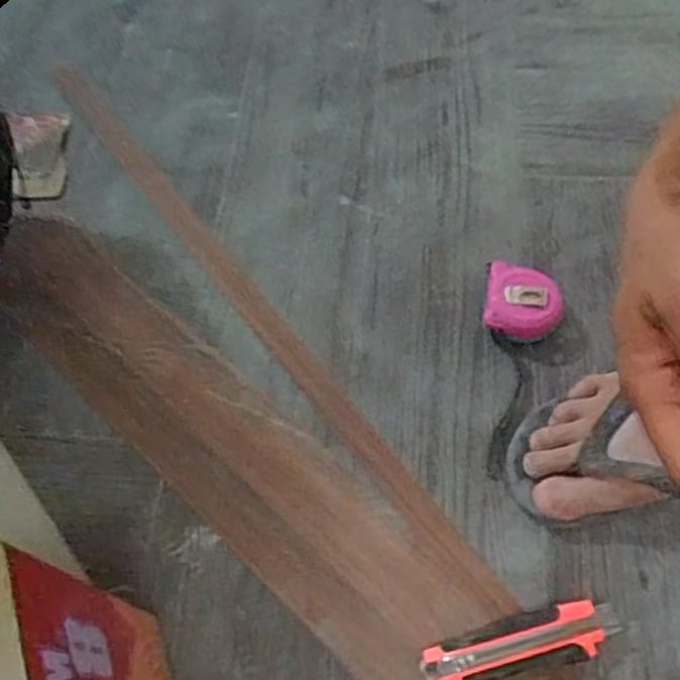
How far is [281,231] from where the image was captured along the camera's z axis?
71.5 centimetres

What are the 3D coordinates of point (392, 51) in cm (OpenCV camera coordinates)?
(6.3, -34.1, 85.0)

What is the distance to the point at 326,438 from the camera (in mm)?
602

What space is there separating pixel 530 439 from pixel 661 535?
0.120m

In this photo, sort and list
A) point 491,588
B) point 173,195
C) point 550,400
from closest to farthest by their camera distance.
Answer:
point 491,588, point 550,400, point 173,195

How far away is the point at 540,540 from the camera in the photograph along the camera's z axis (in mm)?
548

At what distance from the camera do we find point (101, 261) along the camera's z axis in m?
0.703

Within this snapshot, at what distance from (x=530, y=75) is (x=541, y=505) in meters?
0.499

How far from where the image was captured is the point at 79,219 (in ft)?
2.385

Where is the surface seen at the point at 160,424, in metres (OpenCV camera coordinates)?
(-0.154, 0.072, 0.617)

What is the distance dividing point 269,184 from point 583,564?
1.537 feet

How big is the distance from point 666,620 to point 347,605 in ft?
0.758

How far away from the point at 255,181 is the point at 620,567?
0.501 metres

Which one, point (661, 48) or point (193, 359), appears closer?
point (193, 359)

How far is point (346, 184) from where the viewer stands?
73.4 cm

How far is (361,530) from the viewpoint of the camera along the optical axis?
56.1cm

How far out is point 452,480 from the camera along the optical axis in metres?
0.578

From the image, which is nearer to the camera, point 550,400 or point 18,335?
point 550,400

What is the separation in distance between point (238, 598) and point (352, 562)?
91 millimetres

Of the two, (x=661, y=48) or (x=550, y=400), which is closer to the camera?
(x=550, y=400)

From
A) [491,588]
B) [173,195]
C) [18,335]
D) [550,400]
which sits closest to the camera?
[491,588]

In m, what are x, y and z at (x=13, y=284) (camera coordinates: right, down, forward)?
(-0.311, -0.053, 0.683)

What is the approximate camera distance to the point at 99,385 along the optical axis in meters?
0.639
